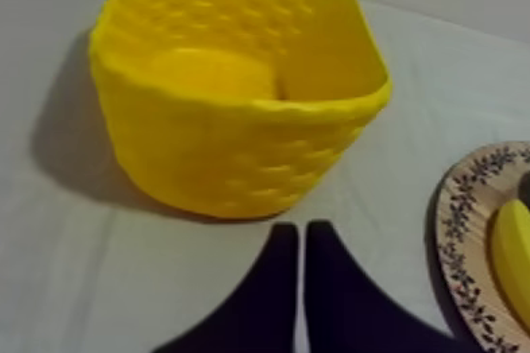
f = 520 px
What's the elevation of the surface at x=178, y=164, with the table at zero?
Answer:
About 57 millimetres.
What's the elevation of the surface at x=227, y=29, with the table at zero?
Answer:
About 28 millimetres.
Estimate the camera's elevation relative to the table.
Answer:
About 280 millimetres.
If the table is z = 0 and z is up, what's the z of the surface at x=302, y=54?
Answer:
About 36 millimetres.
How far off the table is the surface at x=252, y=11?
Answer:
About 51 millimetres.
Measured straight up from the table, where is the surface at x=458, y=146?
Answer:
About 0 millimetres.
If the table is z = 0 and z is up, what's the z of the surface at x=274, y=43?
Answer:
About 26 millimetres.
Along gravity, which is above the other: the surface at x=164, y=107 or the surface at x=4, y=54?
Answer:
The surface at x=164, y=107.
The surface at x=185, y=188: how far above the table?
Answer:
About 34 millimetres.
